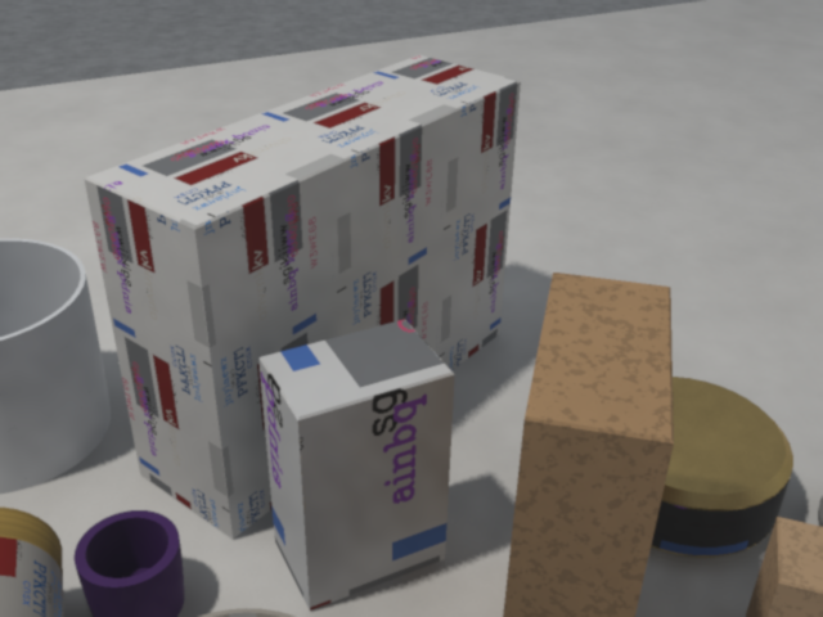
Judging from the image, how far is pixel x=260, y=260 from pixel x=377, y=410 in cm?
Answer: 7.1
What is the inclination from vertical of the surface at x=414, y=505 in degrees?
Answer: 0
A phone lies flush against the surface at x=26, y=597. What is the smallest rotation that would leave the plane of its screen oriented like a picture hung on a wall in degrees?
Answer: 46
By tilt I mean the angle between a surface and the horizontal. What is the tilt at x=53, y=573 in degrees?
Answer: 73
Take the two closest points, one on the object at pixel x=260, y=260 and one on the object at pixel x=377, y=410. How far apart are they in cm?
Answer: 1.5
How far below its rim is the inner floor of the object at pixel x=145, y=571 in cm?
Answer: 2.6
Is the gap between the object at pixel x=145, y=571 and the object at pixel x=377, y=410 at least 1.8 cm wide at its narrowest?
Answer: Yep
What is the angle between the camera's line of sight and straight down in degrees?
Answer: 57
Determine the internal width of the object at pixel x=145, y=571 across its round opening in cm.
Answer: 2.9
